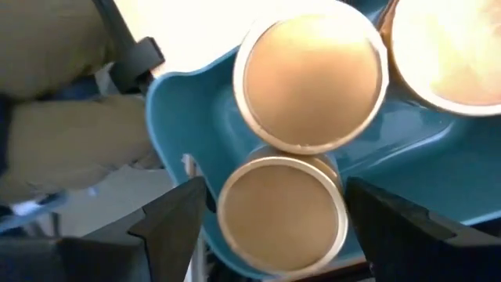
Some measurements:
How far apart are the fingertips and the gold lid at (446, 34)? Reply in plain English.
The distance separating the gold lid at (446, 34) from the fingertips is 8.1 centimeters.
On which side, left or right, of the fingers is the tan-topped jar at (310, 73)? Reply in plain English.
To bring the tool in line with the tan-topped jar at (310, 73), nudge it right.
